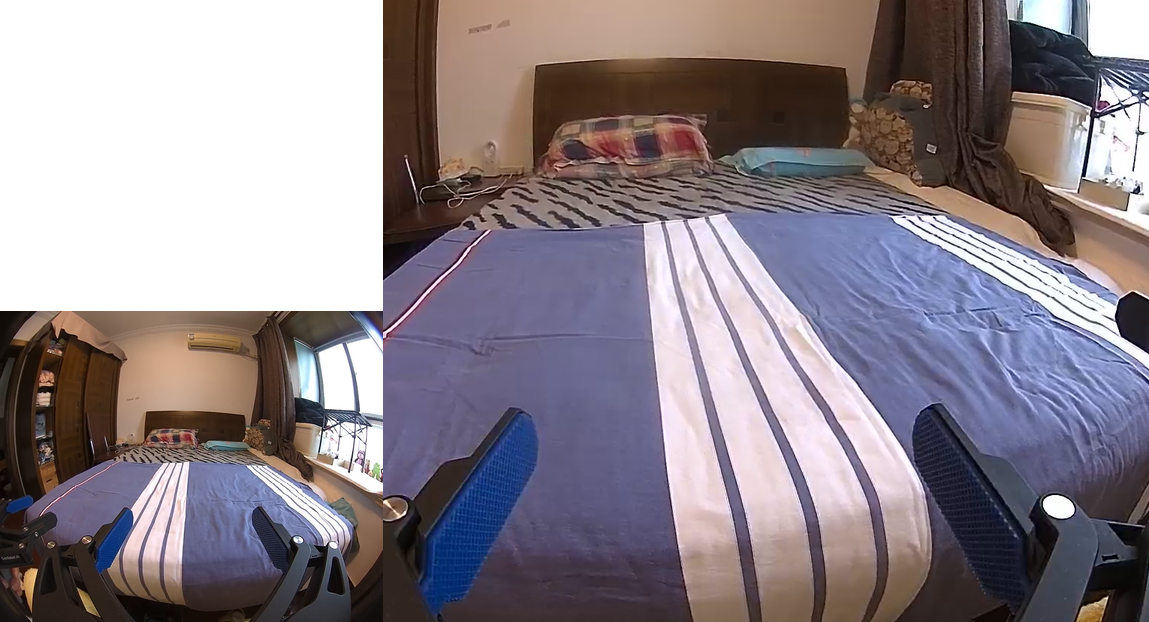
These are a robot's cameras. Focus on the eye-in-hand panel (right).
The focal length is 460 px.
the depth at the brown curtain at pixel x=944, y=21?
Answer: 145.5 centimeters.
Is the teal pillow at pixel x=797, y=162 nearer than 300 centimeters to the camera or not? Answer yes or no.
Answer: Yes.
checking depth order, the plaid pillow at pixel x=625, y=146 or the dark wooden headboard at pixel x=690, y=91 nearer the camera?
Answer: The plaid pillow.
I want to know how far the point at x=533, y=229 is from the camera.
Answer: 95.7 centimeters.
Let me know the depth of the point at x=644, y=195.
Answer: 136.4 centimeters.
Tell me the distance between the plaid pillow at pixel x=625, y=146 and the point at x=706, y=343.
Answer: 129.9 centimeters.
